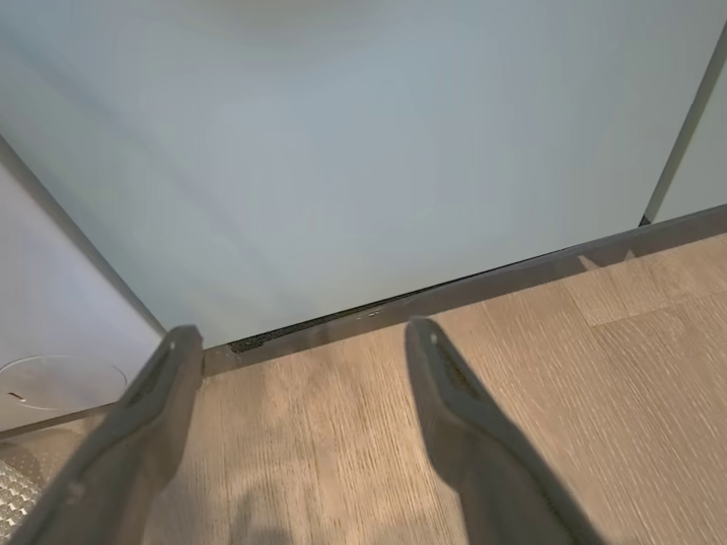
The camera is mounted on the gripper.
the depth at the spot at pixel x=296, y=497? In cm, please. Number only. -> 43.4
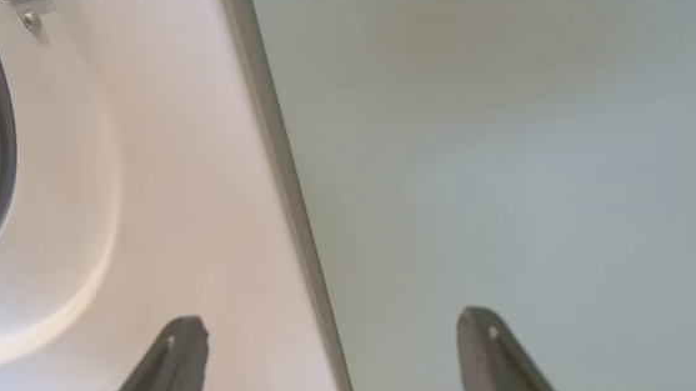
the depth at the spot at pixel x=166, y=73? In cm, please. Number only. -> 28.8
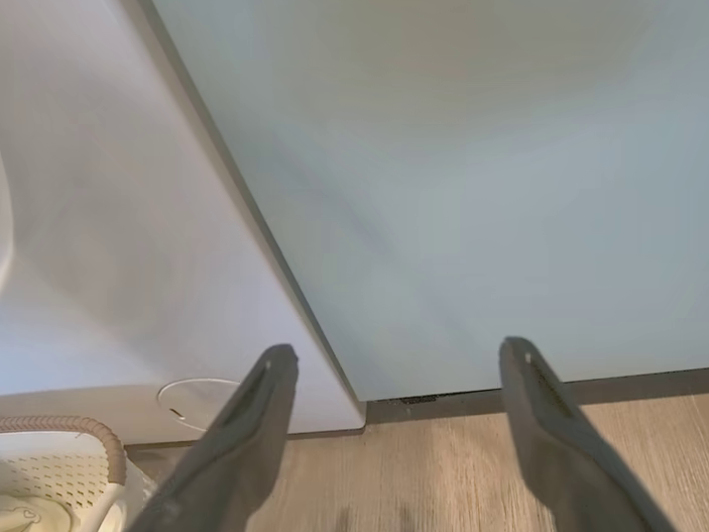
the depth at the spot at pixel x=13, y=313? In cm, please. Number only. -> 34.4
